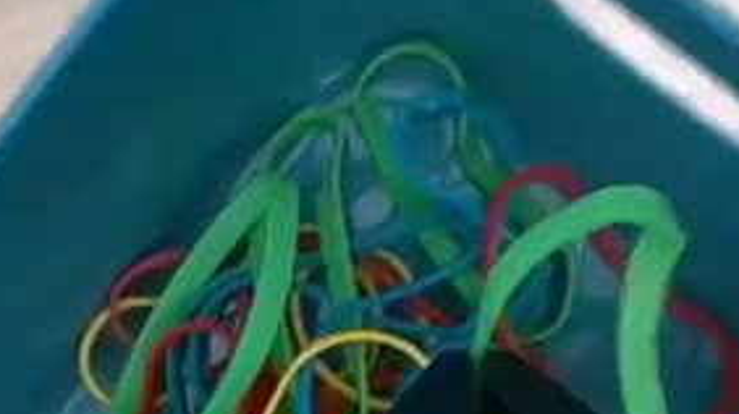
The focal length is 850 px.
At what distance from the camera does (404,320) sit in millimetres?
183

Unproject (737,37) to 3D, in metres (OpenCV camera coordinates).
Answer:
(0.051, -0.023, 0.118)

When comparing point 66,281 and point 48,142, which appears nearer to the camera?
point 48,142

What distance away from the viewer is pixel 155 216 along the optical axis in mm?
180

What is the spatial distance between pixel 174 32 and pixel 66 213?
3.8cm

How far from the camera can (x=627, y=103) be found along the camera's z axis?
15.7 centimetres

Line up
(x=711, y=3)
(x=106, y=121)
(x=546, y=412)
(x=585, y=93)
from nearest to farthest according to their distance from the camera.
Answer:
(x=546, y=412) → (x=711, y=3) → (x=106, y=121) → (x=585, y=93)

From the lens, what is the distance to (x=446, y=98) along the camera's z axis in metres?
0.192

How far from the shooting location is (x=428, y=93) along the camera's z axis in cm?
19.2

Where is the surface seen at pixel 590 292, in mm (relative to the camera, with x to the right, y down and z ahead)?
(50, 19, 192)

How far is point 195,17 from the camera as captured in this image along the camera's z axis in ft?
0.465

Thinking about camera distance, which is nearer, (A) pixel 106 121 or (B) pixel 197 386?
(A) pixel 106 121

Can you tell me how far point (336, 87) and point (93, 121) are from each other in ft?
0.225

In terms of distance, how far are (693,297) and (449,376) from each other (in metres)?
0.111

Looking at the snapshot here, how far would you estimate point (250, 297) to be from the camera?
0.180 metres

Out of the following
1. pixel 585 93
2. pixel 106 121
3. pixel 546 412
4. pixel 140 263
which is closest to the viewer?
pixel 546 412

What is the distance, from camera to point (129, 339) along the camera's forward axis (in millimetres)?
186

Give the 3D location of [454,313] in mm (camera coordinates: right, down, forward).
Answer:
(19, 23, 185)

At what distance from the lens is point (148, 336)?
0.182m

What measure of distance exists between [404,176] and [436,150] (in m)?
0.010

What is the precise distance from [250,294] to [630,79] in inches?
3.44

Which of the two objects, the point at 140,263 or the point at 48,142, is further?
the point at 140,263

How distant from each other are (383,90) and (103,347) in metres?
0.086
